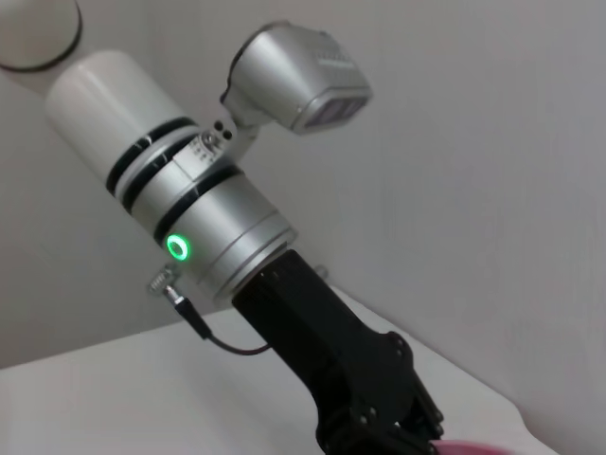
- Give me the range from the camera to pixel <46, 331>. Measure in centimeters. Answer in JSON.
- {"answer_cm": 103.6}
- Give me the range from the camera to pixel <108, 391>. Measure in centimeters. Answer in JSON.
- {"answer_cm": 62.8}
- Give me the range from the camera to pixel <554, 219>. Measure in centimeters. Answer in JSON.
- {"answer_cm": 49.6}
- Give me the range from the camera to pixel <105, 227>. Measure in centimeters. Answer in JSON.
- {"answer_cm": 98.3}
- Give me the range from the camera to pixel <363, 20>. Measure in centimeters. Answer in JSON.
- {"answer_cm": 62.9}
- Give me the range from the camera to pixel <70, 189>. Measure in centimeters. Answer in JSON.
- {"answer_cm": 94.7}
